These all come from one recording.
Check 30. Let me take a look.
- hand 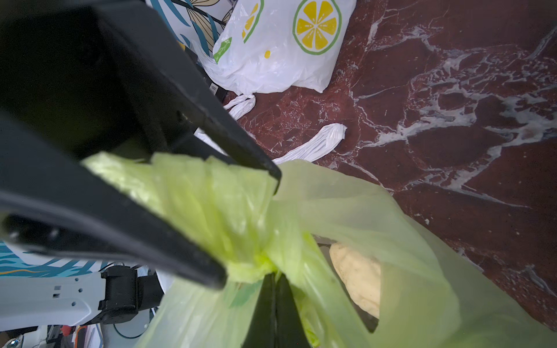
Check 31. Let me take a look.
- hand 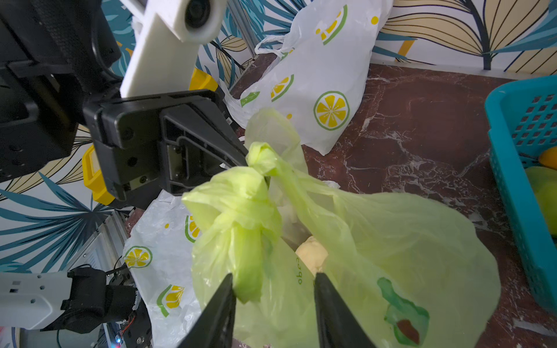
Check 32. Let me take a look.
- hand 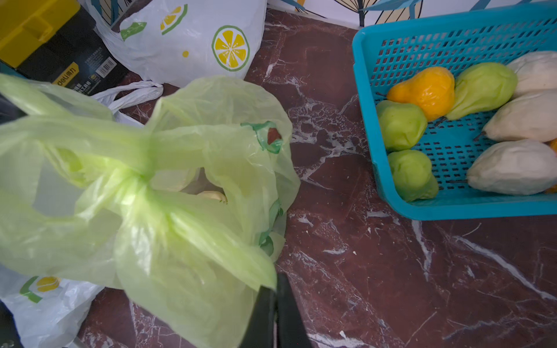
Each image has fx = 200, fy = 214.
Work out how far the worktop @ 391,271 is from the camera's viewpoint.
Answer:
Around 285 millimeters
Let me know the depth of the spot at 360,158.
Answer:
Around 341 millimeters
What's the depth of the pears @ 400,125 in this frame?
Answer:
Around 280 millimeters
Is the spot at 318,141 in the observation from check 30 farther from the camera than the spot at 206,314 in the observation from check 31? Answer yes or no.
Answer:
Yes
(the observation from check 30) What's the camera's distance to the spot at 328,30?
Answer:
Around 260 millimeters
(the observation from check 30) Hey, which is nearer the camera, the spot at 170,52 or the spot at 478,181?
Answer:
The spot at 170,52
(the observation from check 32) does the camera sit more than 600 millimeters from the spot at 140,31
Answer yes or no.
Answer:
No
